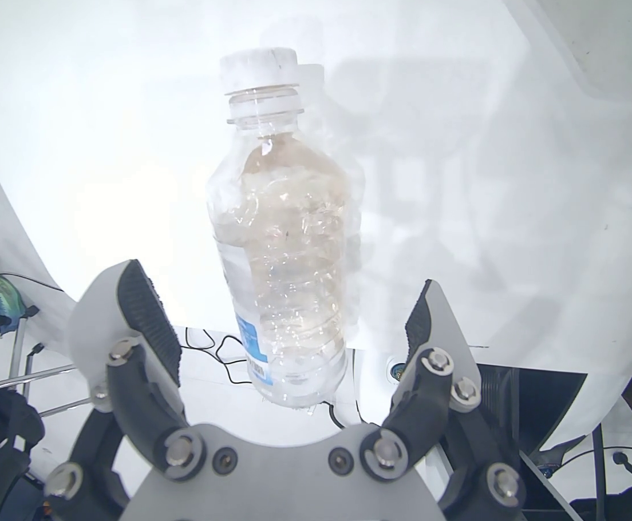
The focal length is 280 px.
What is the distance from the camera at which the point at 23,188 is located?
182mm

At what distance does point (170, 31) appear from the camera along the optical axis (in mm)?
125

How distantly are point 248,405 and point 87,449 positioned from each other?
1.507 m

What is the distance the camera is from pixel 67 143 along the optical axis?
0.525 feet

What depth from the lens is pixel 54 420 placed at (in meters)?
1.821

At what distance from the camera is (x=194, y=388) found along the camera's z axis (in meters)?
1.375

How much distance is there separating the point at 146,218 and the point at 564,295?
28.0 cm

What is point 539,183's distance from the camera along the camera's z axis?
5.69 inches

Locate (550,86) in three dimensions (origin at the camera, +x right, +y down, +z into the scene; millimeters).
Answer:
(104, -77, 122)

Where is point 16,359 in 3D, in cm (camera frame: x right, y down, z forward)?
(-141.5, 46.8, 105.8)

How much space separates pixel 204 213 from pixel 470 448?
0.572ft

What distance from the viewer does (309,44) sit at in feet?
0.408

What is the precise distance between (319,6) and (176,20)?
0.070m

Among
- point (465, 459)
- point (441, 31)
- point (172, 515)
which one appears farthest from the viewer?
point (441, 31)

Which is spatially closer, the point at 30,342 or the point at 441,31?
the point at 441,31

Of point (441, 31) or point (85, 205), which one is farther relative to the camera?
point (85, 205)

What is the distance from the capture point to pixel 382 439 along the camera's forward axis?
0.197ft

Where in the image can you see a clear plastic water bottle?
(283, 240)
